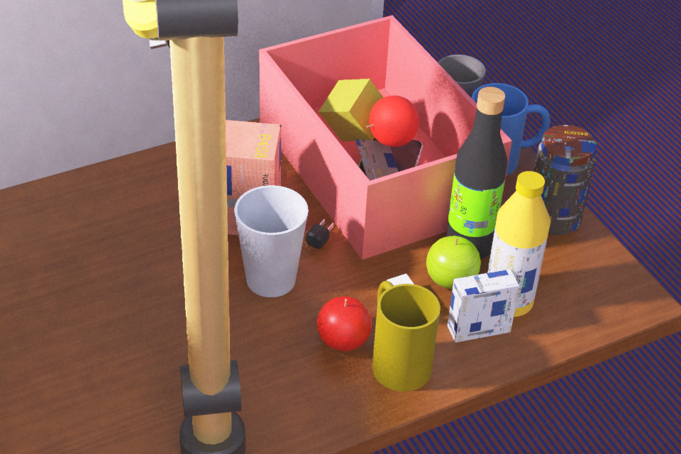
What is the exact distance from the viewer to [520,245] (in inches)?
55.29

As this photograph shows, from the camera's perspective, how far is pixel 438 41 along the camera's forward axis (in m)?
3.152

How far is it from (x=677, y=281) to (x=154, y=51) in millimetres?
1221

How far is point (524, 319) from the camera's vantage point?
1480mm

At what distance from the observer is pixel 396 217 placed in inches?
59.95

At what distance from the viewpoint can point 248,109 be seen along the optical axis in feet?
6.811

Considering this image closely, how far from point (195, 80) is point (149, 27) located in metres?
0.350

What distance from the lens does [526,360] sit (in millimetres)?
1433

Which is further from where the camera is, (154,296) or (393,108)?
(393,108)

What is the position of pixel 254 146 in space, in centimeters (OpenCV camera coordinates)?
(-10.2, -9.6, 149.5)

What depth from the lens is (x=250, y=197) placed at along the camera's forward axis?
1460mm

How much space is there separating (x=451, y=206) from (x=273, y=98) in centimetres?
29.9

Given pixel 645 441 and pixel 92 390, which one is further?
pixel 645 441

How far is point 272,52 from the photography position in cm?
165.7

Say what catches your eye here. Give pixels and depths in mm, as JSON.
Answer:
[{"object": "cube", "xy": [351, 108], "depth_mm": 1603}, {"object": "plug", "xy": [318, 235], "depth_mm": 1538}]

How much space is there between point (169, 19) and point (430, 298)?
0.573 m

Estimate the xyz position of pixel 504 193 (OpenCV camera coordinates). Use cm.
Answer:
(21.4, -4.4, 164.5)

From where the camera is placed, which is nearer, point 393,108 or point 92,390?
point 92,390
